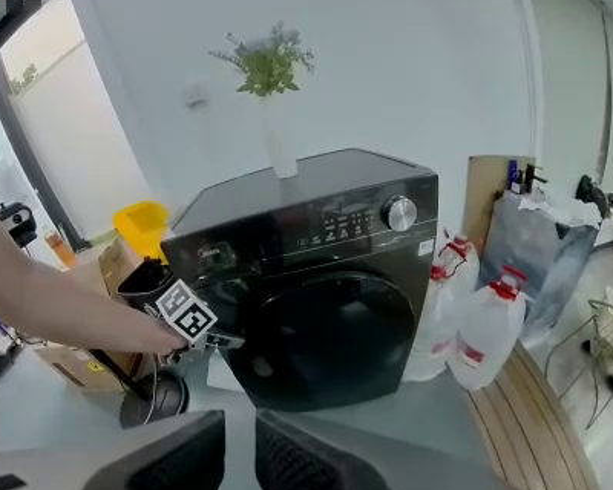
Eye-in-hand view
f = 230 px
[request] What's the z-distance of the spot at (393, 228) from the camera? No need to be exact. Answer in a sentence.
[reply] The range from the camera to the spot at (393, 228) is 47 centimeters.
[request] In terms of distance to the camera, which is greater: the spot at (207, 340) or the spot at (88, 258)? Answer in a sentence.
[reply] Looking at the spot at (207, 340) and the spot at (88, 258), the one further back is the spot at (88, 258).
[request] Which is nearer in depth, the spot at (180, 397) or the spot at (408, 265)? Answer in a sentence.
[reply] Depth-wise, of the spot at (180, 397) and the spot at (408, 265), the nearer is the spot at (408, 265).
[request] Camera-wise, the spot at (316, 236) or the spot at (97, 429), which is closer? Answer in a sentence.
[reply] Of the spot at (316, 236) and the spot at (97, 429), nearest the camera position is the spot at (316, 236).
